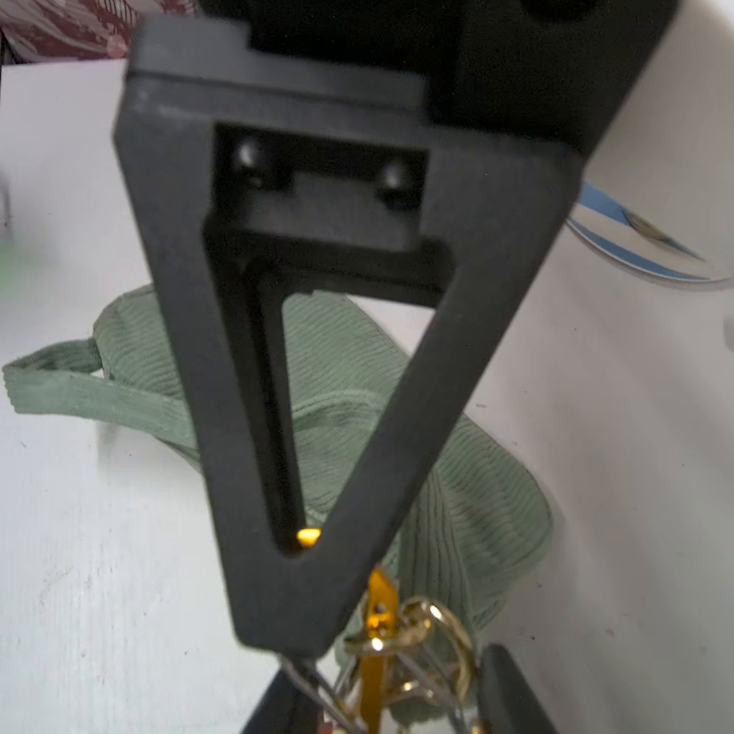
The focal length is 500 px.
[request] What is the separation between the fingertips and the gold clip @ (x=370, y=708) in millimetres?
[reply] Approximately 15 mm.
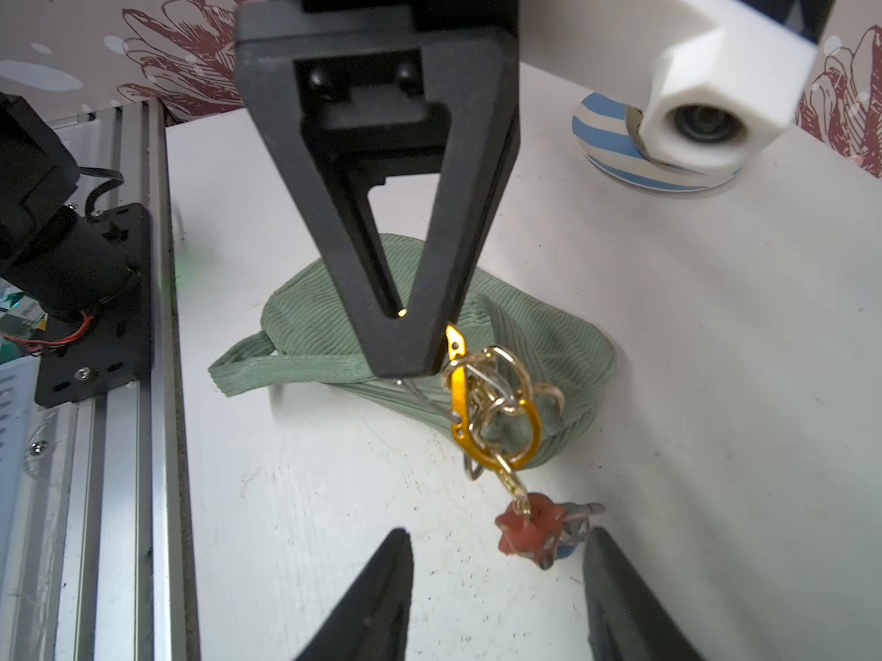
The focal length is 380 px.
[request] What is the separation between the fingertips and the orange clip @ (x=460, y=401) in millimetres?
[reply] Approximately 36 mm.
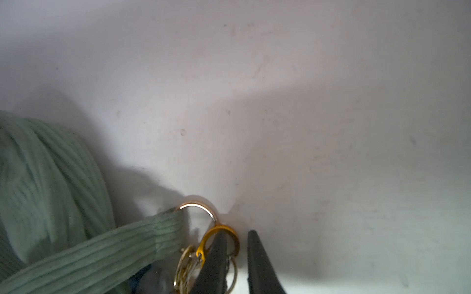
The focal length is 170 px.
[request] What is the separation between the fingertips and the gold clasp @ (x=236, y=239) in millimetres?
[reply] Approximately 5 mm.
